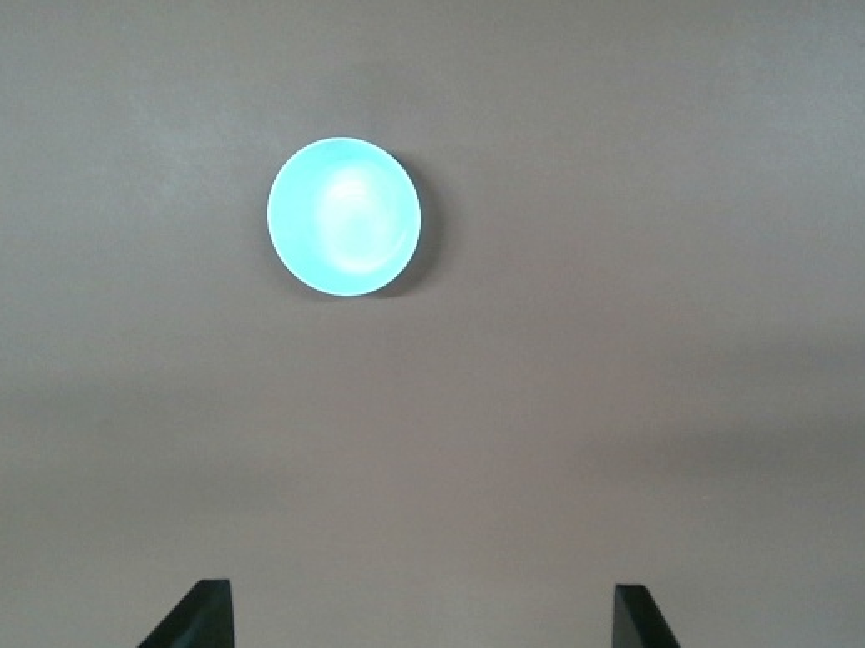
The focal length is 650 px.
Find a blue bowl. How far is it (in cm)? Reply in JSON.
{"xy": [343, 202], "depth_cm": 52.8}
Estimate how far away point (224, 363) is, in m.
0.569
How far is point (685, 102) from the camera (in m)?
0.506
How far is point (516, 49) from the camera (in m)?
0.504
